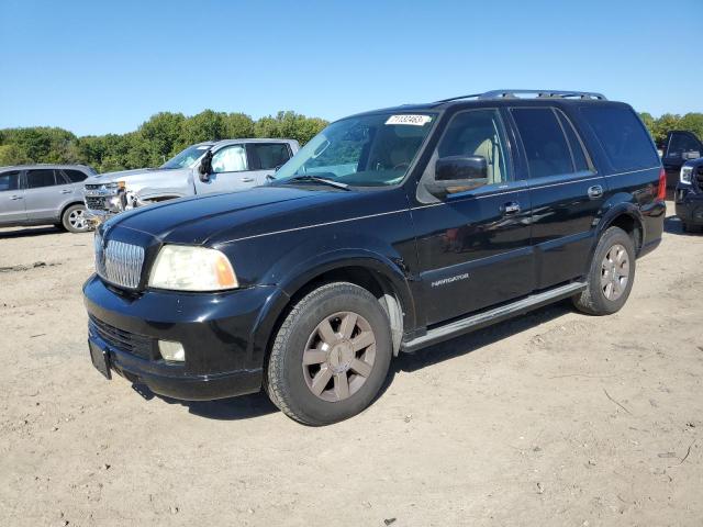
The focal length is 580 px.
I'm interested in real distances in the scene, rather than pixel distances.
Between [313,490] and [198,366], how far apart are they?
0.86 m

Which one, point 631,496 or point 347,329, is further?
point 347,329

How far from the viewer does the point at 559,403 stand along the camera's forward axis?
3.68 m

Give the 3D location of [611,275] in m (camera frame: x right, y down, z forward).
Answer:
(2.40, 0.11, 5.37)

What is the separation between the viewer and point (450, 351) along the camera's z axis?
465cm

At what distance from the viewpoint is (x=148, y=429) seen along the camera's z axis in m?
3.52

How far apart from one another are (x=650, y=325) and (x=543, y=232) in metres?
1.55

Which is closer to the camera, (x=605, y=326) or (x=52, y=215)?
(x=605, y=326)

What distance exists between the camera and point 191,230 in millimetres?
3174

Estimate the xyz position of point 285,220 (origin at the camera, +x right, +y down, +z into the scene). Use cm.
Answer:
(-37, -24, 325)

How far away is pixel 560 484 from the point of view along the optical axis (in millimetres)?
2795

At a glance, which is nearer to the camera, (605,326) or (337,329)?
(337,329)

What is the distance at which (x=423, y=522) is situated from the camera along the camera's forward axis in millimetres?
2576

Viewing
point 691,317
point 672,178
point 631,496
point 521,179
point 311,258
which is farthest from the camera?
point 672,178

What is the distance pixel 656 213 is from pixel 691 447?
3313 millimetres

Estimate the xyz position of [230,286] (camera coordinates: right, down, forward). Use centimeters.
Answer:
(-63, 12, 303)

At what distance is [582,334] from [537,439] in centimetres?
203

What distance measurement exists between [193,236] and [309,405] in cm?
114

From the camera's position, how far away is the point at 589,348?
15.2 ft

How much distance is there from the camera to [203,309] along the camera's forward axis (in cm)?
298

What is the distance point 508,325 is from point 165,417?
3.07 meters

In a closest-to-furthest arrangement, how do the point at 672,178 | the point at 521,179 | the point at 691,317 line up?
1. the point at 521,179
2. the point at 691,317
3. the point at 672,178

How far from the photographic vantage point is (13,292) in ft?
23.7
